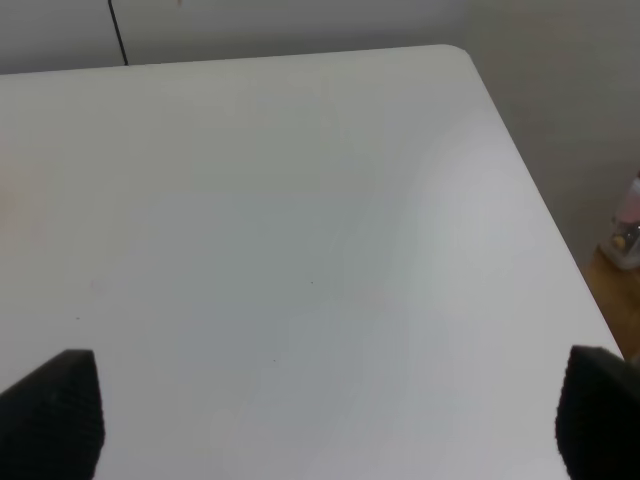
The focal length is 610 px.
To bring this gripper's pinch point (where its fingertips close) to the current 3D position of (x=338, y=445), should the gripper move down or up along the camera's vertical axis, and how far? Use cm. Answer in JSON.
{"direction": "down", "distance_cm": 10.5}

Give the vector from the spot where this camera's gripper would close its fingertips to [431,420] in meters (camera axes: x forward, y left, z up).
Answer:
(0.297, -0.072, -0.093)

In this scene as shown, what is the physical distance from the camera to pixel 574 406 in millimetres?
116

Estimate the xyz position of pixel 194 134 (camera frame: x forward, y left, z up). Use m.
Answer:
(0.608, 0.127, 0.106)

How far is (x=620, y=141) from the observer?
983mm

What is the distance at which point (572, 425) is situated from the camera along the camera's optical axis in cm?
11.7

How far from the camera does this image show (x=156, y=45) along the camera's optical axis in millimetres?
705

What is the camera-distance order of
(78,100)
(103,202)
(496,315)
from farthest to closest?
(78,100)
(103,202)
(496,315)

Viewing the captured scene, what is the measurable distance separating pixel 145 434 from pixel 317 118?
35.7cm

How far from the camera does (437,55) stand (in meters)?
0.711

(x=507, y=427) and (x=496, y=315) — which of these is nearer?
(x=507, y=427)

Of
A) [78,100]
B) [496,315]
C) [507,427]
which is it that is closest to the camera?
[507,427]

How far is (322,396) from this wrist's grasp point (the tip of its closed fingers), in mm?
317

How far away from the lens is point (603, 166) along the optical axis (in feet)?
3.380

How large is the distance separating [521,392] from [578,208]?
0.774 meters

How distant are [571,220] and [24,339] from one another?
3.214 feet

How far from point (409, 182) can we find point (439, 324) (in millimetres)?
157

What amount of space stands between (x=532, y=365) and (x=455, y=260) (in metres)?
0.106

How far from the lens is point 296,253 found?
1.675 ft

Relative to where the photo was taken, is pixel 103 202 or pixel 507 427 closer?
pixel 507 427

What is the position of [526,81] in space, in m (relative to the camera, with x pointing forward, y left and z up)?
(0.843, -0.281, 0.219)

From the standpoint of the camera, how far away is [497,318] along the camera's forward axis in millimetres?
473

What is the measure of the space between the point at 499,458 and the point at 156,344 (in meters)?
0.252

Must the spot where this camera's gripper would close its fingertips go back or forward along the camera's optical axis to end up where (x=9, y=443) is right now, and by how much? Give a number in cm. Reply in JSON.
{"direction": "back", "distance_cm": 3.4}

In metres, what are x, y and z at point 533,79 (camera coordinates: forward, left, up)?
(0.843, -0.290, 0.221)

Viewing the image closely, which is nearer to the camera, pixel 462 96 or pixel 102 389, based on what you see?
pixel 102 389

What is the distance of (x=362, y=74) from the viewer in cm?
68.3
